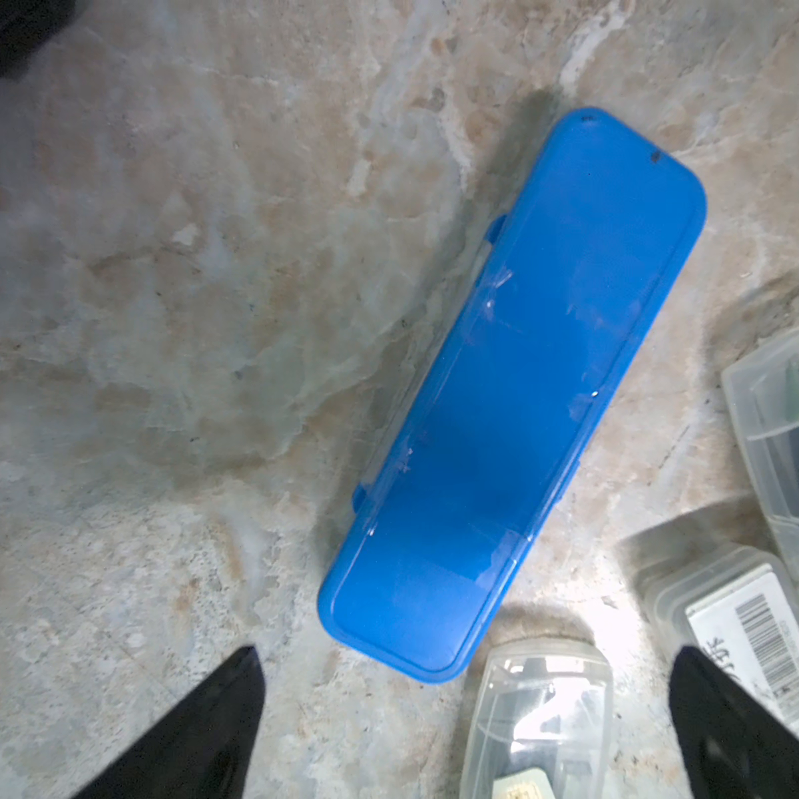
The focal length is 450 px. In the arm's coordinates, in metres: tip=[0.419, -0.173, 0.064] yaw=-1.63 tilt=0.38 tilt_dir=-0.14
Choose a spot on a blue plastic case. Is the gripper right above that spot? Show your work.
Blue plastic case: pixel (513, 394)
Going straight down, the gripper lands at: (462, 565)
Gap right in the image ≈ 0.015 m
Gap up in the image ≈ 0.050 m
Image right, in the arm's axes = (cos(yaw), sin(yaw)) = (cos(-1.63), sin(-1.63)) = (-0.059, -0.998)
Image up, in the arm's axes = (-sin(yaw), cos(yaw)) = (0.998, -0.059)
Move = gap right × image right + gap up × image up = 0.015 × (-0.059, -0.998) + 0.050 × (0.998, -0.059) = (0.049, -0.018) m
New position = tip + move = (0.419, -0.173) + (0.049, -0.018) = (0.468, -0.191) m
Distance to move = √(0.049² + (-0.018)²) = 0.052 m
Lined up (within 0.02 m)? 0.052 ≥ 0.02, so no
